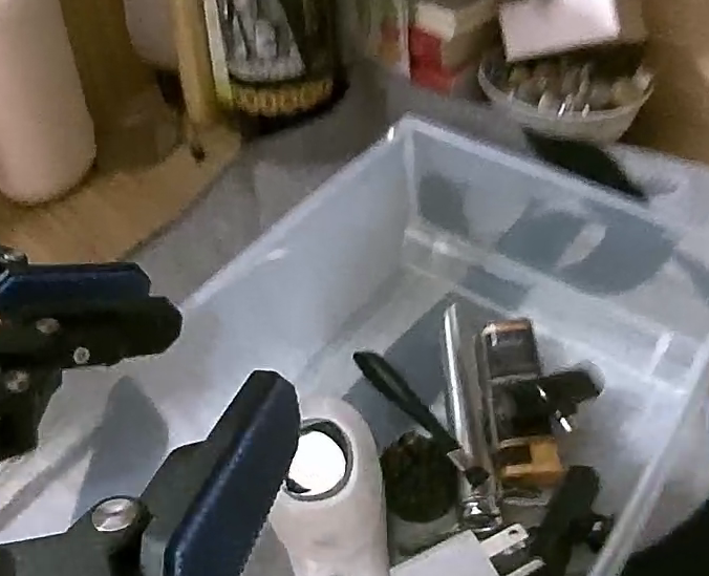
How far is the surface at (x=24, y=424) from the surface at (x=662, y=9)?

Approx. 40.1 cm

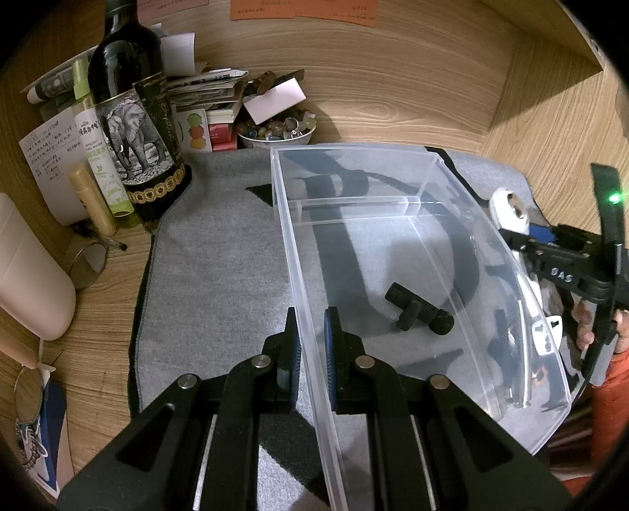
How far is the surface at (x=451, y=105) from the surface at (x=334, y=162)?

Approx. 35.6 cm

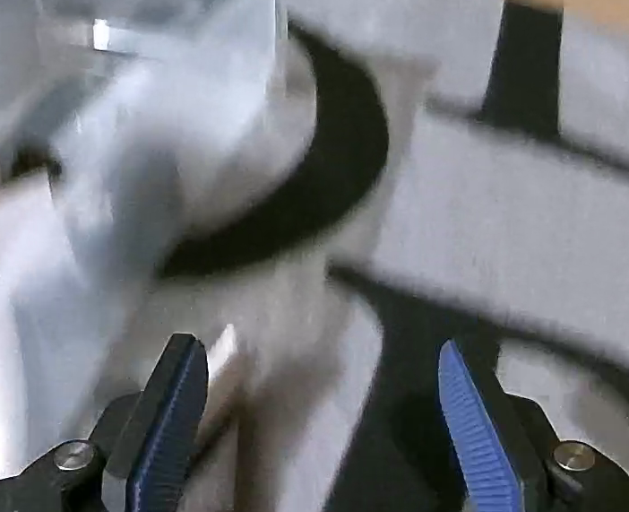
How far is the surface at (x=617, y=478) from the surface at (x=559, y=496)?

Approx. 0.9 cm

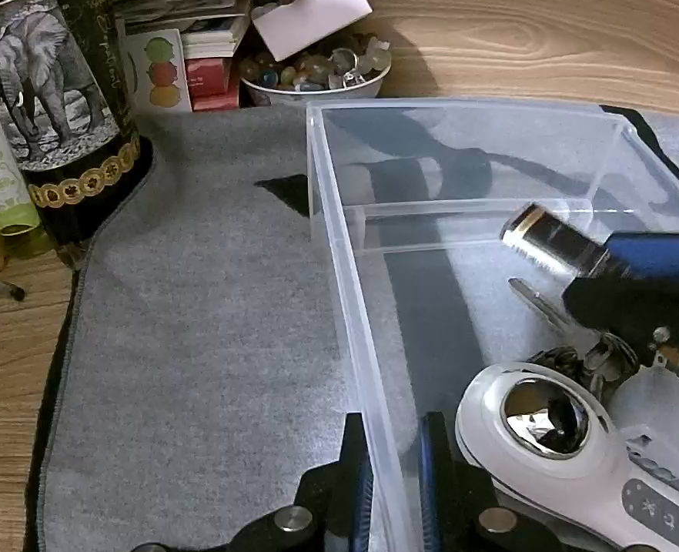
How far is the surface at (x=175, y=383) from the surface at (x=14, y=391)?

Approx. 9.8 cm

